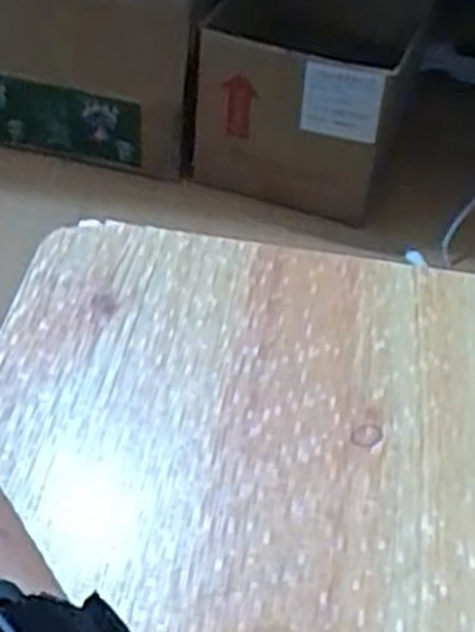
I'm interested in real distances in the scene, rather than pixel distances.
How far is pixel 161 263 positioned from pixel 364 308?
0.093m

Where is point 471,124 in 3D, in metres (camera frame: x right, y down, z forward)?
(0.293, -0.239, 1.119)

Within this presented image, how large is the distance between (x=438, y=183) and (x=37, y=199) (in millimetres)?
645

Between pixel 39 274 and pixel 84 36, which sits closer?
pixel 39 274

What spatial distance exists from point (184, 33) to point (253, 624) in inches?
41.12

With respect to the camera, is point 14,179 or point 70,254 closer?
point 70,254

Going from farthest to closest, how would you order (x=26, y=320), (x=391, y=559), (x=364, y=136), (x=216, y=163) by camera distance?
1. (x=216, y=163)
2. (x=364, y=136)
3. (x=26, y=320)
4. (x=391, y=559)

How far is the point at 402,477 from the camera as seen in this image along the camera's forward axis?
34.1cm

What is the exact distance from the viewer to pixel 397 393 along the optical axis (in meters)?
0.368

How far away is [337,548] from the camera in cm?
32.3

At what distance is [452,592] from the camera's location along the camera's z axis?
0.308 meters

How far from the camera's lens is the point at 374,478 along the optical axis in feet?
1.115

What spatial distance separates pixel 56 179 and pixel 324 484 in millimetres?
1179

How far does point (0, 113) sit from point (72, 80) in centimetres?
14.1

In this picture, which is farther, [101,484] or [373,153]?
[373,153]

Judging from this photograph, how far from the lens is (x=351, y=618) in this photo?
0.301 meters

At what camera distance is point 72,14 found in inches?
47.64

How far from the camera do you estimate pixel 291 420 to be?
359mm

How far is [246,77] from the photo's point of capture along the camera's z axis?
1253 millimetres

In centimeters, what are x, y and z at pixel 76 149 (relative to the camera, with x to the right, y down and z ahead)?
(-24.1, -25.1, 138.0)

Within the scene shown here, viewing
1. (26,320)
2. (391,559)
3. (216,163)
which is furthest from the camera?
(216,163)

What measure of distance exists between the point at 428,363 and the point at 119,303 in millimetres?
134

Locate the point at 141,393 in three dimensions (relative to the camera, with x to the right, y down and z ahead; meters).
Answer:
(-0.037, 0.030, 0.359)
